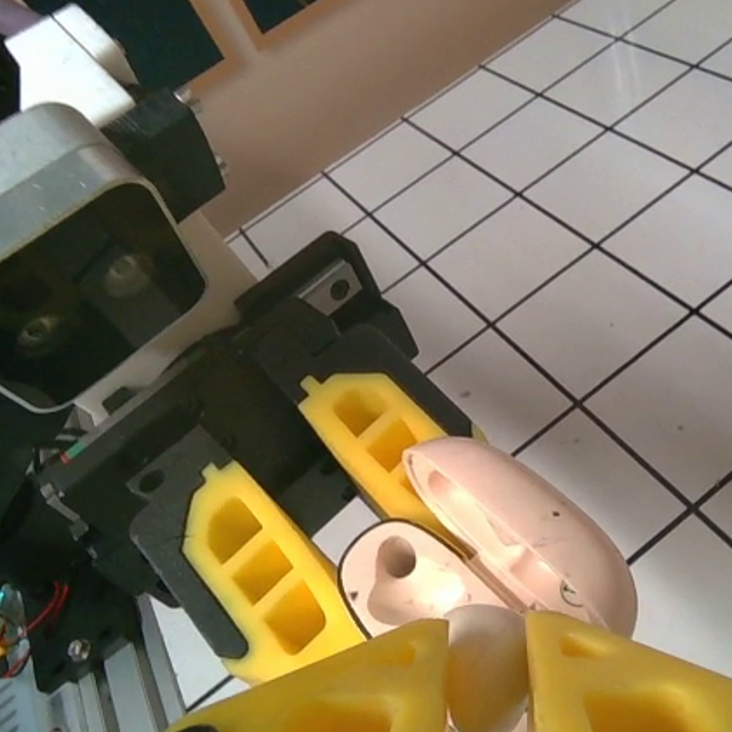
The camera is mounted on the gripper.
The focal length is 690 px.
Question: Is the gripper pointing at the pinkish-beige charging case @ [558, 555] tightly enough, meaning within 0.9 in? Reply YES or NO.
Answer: YES

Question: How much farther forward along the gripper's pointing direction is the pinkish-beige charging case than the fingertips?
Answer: about 0.7 in

